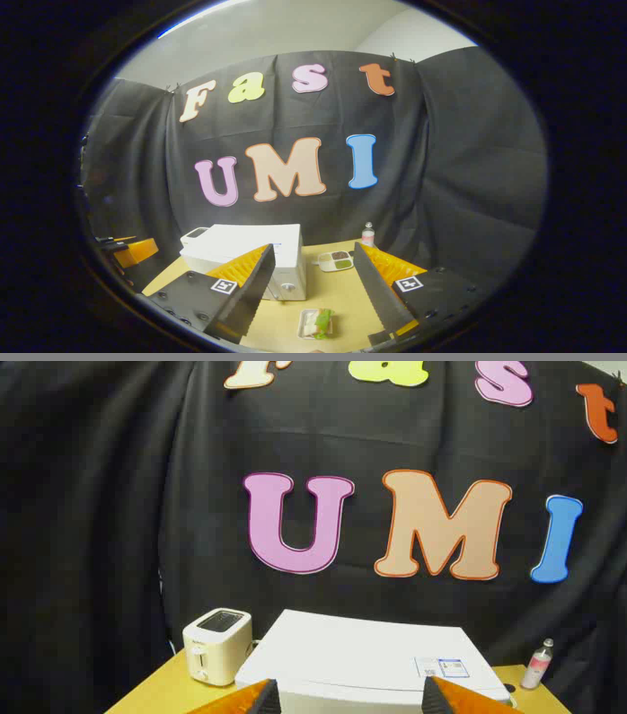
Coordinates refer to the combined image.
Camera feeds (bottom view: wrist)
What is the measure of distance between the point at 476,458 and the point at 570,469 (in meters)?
0.30

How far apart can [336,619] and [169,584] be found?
579 mm

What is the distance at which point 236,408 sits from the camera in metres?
0.78

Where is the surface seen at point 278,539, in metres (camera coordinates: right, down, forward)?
(-0.097, 0.005, 0.775)

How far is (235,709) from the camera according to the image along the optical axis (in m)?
0.10

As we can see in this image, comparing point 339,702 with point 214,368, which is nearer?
point 339,702

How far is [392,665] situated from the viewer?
1.221 ft

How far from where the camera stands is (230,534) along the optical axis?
806 mm

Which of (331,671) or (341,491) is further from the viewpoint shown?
(341,491)

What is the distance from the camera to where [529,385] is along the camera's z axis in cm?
56.2

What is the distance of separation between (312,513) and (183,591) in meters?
0.49

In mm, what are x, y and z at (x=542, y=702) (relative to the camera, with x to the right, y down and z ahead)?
(581, 488, 447)

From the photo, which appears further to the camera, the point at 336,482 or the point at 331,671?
the point at 336,482

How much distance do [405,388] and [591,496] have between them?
0.66 m

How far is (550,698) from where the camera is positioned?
44.9cm

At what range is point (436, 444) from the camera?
672mm

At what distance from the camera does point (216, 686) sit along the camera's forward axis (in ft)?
1.92
